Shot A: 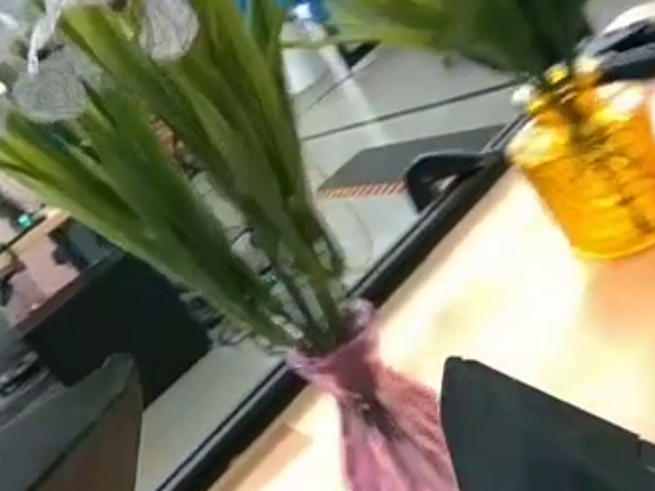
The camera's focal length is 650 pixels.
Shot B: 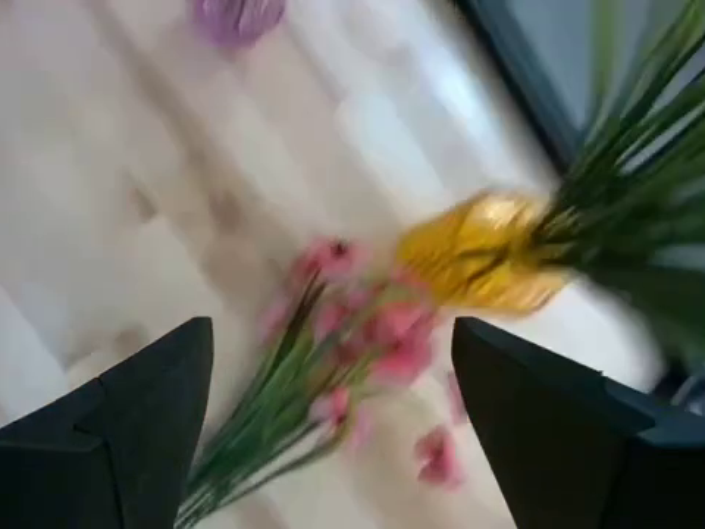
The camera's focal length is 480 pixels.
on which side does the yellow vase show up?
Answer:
right
